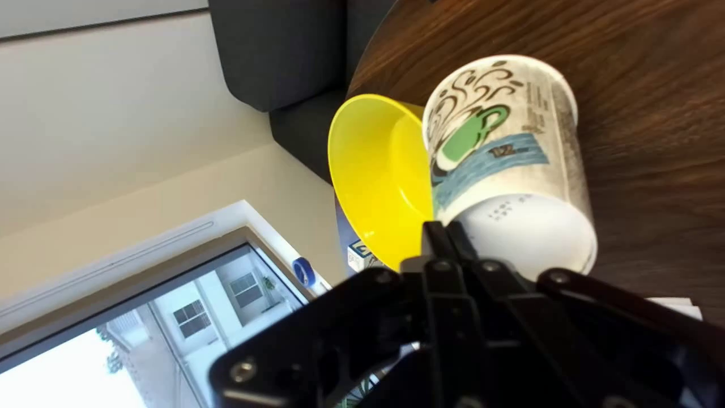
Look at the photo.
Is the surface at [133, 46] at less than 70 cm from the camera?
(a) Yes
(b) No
(b)
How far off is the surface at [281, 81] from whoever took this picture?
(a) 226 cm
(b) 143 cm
(b)
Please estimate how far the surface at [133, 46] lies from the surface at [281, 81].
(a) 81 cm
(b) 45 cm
(b)
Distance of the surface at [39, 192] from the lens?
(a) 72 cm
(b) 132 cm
(b)
